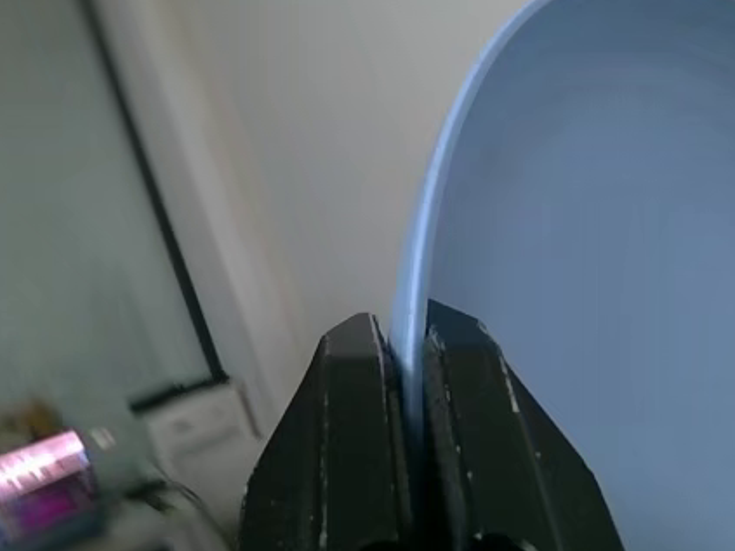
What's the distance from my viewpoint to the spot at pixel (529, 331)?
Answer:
0.123 m
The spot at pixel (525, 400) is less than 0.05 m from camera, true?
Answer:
no
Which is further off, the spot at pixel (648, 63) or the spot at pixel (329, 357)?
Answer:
the spot at pixel (648, 63)
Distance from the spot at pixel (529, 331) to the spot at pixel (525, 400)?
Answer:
0.053 m
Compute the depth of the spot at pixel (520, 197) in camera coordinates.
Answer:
0.129 m
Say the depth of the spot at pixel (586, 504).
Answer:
0.065 m
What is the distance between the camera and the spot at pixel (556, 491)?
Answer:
0.065 m
